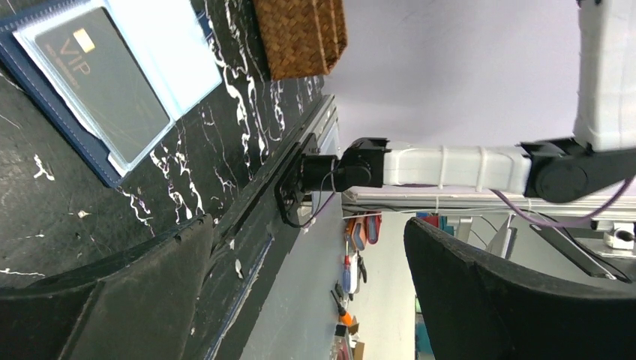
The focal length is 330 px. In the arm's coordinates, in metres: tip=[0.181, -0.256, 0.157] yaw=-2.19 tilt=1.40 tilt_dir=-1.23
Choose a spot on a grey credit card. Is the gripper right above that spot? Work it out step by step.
Grey credit card: at (82, 46)
Going straight down, the gripper lands at: (74, 215)
Offset right in the picture ≈ -0.008 m (as if seen from straight overhead; perspective puts the point's pixel right of the landing spot)
Offset up in the picture ≈ 0.099 m
Picture right, in the arm's axes = (cos(yaw), sin(yaw)) = (cos(-2.19), sin(-2.19)) = (-0.580, -0.814)
Picture up, in the arm's axes = (-sin(yaw), cos(yaw)) = (0.814, -0.580)
Move = offset right × picture right + offset up × picture up = -0.008 × (-0.580, -0.814) + 0.099 × (0.814, -0.580) = (0.085, -0.051) m
Target = tip + move = (0.181, -0.256) + (0.085, -0.051) = (0.266, -0.307) m
Distance to move = √(0.085² + (-0.051)²) = 0.099 m
Lined up (within 0.02 m)? 0.099 ≥ 0.02, so no
